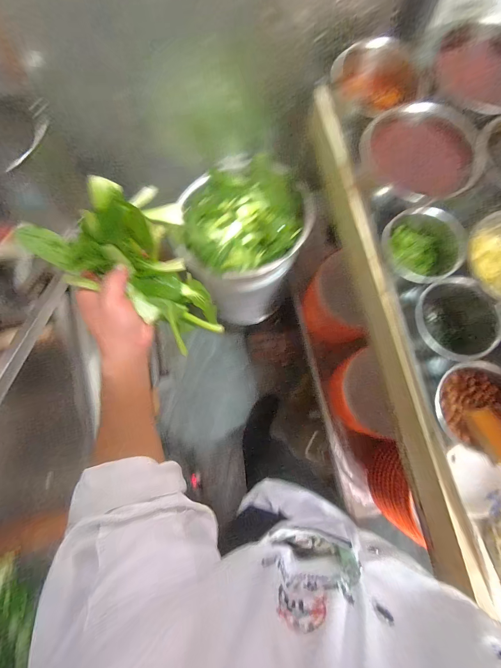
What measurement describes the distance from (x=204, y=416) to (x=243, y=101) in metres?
1.084

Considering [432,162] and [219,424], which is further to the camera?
[219,424]

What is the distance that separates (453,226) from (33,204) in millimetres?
813

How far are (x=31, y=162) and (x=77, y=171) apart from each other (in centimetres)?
8.1

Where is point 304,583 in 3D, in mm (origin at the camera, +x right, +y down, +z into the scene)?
(45, 209, 228)

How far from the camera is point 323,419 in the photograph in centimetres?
83.2

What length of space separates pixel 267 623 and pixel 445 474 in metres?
0.295

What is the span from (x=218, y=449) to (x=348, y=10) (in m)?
1.282

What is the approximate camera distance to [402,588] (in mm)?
252

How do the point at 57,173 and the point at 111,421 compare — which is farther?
the point at 57,173

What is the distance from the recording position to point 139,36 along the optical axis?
1.533ft

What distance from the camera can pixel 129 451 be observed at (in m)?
0.304

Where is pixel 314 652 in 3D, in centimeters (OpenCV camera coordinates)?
(4.0, 20.1, 17.2)

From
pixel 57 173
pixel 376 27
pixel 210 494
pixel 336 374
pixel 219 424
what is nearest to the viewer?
pixel 376 27

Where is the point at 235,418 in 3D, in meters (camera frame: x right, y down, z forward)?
(-0.070, 0.388, 1.248)

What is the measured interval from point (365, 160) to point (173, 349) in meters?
0.977

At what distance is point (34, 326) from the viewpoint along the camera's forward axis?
48.1 cm

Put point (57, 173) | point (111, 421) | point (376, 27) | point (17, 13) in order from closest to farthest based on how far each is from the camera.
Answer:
point (111, 421) < point (17, 13) < point (376, 27) < point (57, 173)

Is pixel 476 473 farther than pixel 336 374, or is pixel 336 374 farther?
pixel 336 374

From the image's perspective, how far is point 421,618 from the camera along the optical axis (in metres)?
0.228

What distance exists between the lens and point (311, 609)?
7.92 inches

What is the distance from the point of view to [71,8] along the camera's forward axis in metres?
0.411

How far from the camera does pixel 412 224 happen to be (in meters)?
0.442
